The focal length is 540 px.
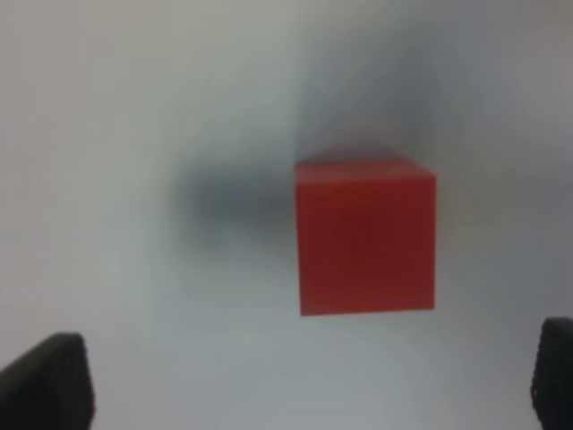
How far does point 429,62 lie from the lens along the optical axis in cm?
19.1

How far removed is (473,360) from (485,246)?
47 millimetres

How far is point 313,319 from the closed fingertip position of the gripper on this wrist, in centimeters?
9.5

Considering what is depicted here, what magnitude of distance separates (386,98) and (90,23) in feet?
0.35

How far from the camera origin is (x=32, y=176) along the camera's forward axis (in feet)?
0.67

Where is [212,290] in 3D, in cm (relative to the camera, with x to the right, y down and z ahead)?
(-2.8, 2.8, 21.2)

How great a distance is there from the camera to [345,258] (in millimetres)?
161

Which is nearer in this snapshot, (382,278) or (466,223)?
(382,278)

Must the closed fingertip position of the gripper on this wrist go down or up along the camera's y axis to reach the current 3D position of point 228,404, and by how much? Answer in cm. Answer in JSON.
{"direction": "down", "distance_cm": 4.6}

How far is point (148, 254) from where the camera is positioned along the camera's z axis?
0.687 ft

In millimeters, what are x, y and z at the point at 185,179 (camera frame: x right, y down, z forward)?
(-37, -15, 203)

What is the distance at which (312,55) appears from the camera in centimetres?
19.2

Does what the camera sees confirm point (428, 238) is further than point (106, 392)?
No

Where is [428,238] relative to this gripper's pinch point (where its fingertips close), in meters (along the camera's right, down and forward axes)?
(0.038, -0.025, 0.041)

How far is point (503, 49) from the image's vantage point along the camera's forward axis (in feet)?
0.62

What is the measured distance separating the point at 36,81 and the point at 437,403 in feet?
0.65

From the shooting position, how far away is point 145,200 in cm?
20.5

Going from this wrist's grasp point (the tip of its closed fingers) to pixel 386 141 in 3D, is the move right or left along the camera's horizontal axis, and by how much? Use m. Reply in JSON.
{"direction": "right", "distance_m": 0.033}

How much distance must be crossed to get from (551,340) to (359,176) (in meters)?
0.07

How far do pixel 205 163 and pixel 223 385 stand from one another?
3.58 inches

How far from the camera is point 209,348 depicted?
0.22 metres

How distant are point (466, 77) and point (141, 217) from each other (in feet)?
0.42

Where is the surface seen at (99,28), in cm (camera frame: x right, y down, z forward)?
(-6.5, -6.7, 19.1)

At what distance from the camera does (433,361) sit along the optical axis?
0.709 ft
